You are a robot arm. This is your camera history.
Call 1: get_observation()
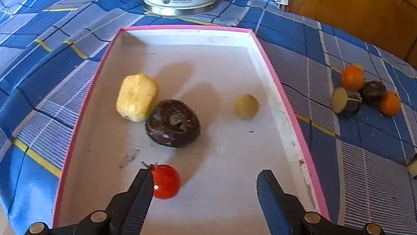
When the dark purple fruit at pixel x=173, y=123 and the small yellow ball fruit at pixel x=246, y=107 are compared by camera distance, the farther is the small yellow ball fruit.
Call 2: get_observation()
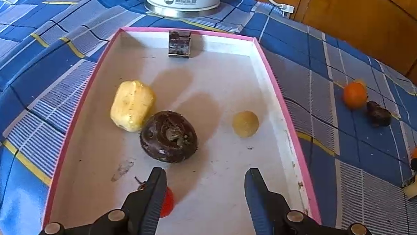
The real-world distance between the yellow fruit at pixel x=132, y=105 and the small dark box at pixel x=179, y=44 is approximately 4.3 inches.
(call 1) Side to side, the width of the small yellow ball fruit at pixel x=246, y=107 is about 1.0 inches.
